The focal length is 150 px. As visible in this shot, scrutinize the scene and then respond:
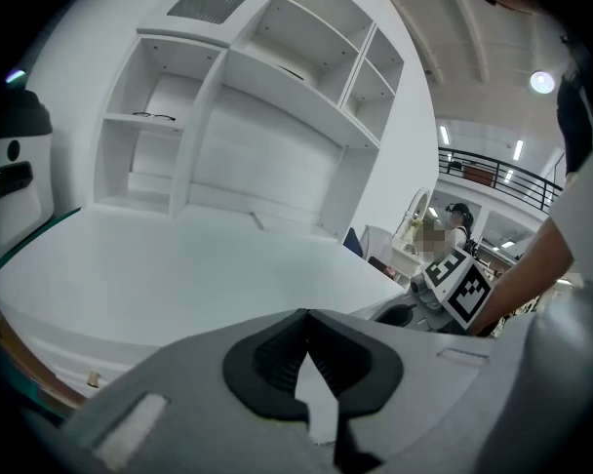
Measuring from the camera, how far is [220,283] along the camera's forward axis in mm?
224

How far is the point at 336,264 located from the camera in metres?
0.46

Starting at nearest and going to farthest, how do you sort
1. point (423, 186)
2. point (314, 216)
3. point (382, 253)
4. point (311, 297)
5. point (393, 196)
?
point (311, 297) → point (314, 216) → point (393, 196) → point (382, 253) → point (423, 186)

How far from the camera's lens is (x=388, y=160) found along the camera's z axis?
3.159 feet

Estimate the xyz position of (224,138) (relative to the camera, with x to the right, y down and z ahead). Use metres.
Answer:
(-0.296, -0.400, 0.509)

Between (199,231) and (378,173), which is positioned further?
(378,173)

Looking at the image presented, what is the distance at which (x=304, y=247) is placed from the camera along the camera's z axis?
20.28 inches

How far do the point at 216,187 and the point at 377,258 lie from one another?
4.527ft

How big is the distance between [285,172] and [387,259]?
4.406 ft

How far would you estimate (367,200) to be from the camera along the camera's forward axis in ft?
3.40

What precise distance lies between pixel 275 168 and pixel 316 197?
29.1 centimetres

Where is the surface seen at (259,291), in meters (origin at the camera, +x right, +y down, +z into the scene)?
(-0.063, 0.093, 0.241)

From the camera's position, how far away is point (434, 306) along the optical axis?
0.13 m

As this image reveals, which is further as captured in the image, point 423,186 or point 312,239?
point 423,186

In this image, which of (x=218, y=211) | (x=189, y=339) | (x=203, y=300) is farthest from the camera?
(x=218, y=211)

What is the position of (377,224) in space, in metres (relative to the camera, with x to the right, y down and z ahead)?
(0.764, -0.117, 1.269)

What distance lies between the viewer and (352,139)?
23.89 inches

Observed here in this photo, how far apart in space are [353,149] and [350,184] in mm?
209

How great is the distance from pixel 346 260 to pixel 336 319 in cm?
47.3

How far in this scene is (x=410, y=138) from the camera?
0.98m

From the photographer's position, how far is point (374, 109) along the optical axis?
0.58 m

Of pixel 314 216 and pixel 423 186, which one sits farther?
pixel 423 186

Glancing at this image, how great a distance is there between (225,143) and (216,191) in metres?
0.20
